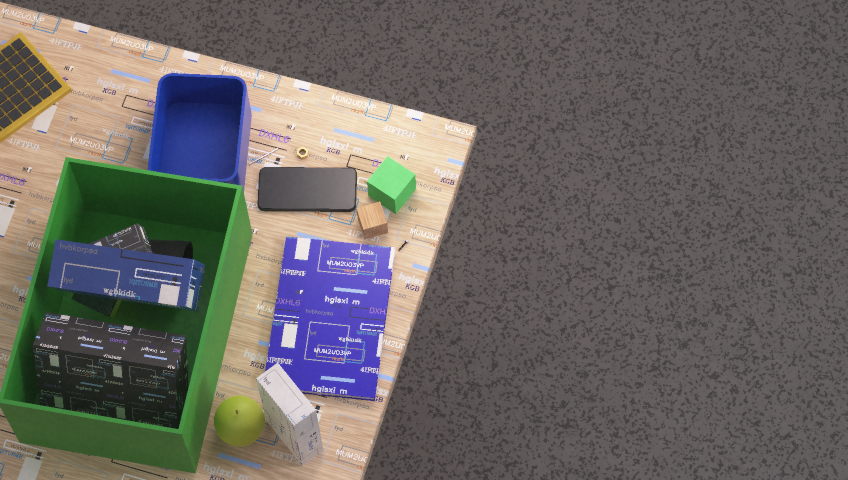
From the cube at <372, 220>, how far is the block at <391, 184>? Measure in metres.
approx. 0.06 meters
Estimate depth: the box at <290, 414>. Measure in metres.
approx. 3.16 meters
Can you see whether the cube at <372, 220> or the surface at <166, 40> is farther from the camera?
the surface at <166, 40>
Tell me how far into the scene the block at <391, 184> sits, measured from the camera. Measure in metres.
approx. 3.43 meters
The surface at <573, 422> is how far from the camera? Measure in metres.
approx. 3.99 meters
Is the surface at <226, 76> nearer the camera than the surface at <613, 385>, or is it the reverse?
the surface at <226, 76>
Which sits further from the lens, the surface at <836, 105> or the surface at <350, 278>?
the surface at <836, 105>
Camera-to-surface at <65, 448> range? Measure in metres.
approx. 3.31 meters
